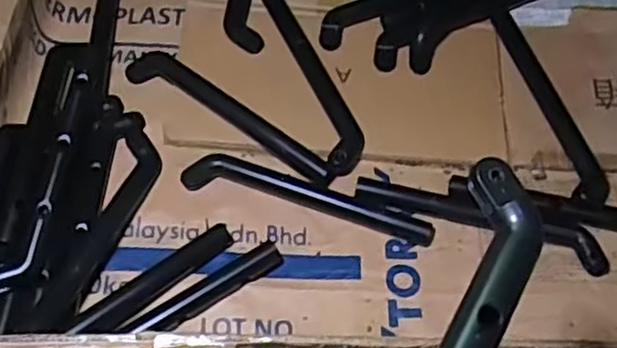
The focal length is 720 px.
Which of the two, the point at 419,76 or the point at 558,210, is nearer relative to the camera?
the point at 558,210

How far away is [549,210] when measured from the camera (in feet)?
2.288

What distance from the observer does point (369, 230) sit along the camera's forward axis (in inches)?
27.01

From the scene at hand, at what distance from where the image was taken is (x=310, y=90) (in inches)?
29.46

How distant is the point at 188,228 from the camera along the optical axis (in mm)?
689

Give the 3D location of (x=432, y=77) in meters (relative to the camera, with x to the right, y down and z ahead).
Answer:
(0.133, -0.104, 0.777)

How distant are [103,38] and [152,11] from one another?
74 millimetres

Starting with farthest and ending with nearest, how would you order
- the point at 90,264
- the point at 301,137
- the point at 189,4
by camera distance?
1. the point at 189,4
2. the point at 301,137
3. the point at 90,264

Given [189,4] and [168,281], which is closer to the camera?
[168,281]

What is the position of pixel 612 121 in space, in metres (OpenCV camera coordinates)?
(0.317, -0.055, 0.755)

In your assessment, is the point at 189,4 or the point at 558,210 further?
the point at 189,4

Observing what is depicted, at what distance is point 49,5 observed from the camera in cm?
78.0

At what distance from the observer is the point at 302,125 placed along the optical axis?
0.725 meters

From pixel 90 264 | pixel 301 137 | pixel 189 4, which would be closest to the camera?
pixel 90 264

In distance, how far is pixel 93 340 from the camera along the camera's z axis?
49.4 centimetres

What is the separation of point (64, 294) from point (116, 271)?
5.0cm

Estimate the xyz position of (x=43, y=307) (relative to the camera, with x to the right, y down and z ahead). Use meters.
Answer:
(-0.229, 0.115, 0.625)

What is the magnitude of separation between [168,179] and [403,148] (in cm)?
23.9

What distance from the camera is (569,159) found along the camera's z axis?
727mm

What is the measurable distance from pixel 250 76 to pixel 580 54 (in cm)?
35.8

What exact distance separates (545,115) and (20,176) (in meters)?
0.523

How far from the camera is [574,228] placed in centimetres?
68.5

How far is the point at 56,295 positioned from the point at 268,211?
20.6 cm
